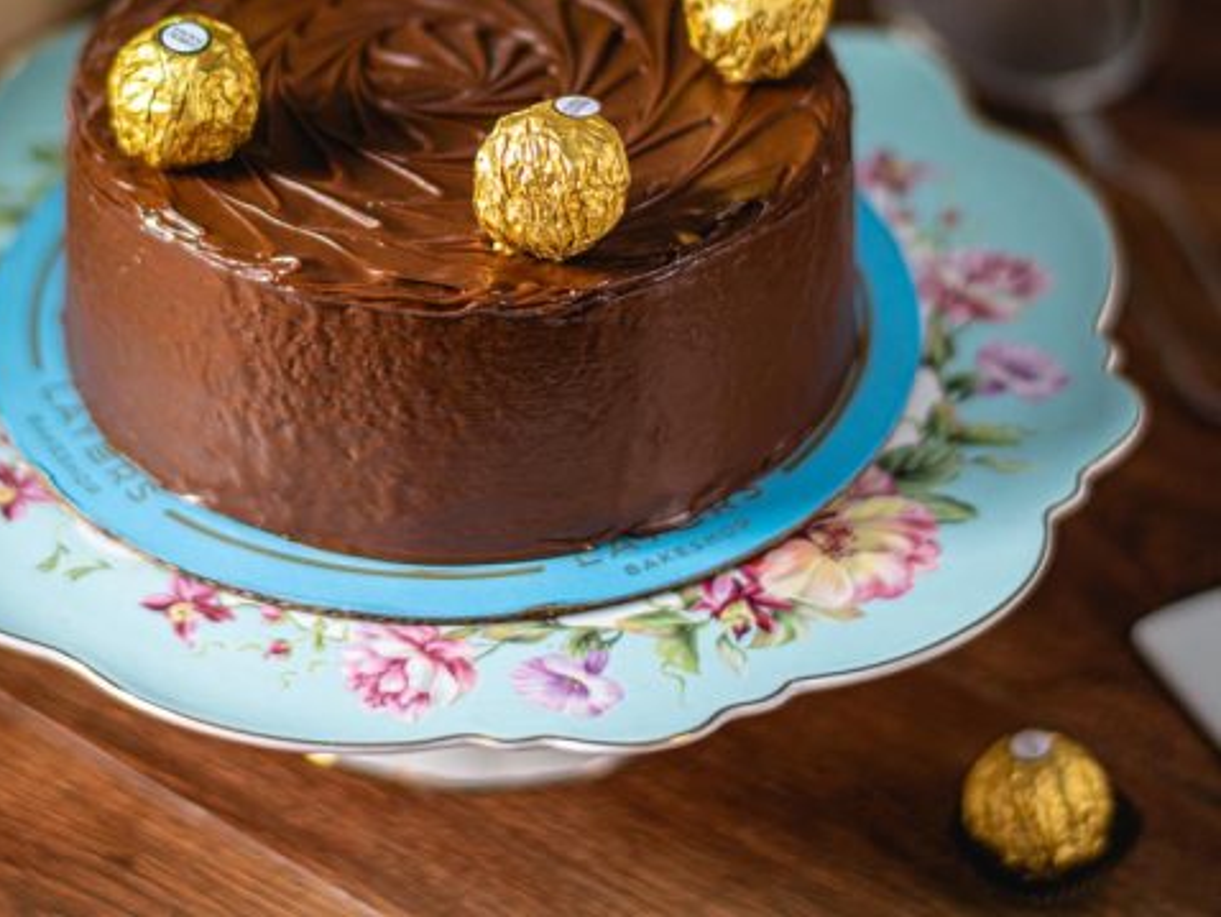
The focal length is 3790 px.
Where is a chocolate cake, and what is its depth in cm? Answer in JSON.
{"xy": [397, 287], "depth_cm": 74.3}
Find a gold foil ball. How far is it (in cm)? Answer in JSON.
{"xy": [553, 180], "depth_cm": 73.1}
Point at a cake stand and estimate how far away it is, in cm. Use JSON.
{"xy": [542, 642], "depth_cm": 76.3}
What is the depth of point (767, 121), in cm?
78.2
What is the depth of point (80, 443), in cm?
80.1
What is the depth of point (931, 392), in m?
0.822
